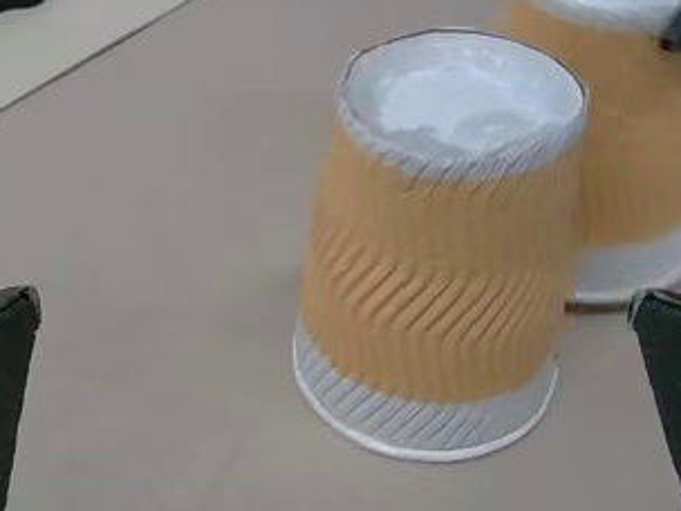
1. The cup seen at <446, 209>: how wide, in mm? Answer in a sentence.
In reality, the cup seen at <446, 209> is 60mm wide.
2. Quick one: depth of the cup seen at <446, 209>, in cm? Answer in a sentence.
From the lens, the cup seen at <446, 209> is about 18.0cm away.
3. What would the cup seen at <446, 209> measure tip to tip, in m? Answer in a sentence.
The estimated length of the cup seen at <446, 209> is 0.104m.
